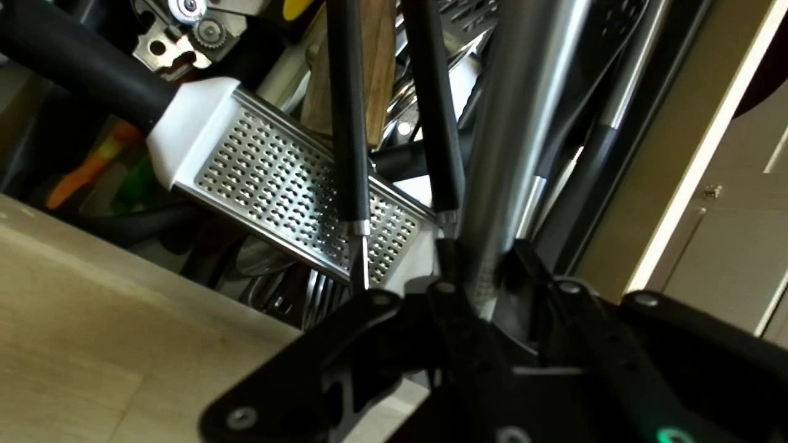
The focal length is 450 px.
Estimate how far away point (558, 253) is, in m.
0.325
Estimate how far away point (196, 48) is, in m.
0.263
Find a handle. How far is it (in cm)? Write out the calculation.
Position in the image: (47, 42)
Edges: (64, 86), (95, 34)
Apparent span = √((95 − 64)² + (86 − 34)²) = 61 px
True span ≈ 2.6 cm
Depth = focal length × true span ÷ apparent span = 450 × 2.6 ÷ 61 = 19.2 cm
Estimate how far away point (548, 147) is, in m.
0.313
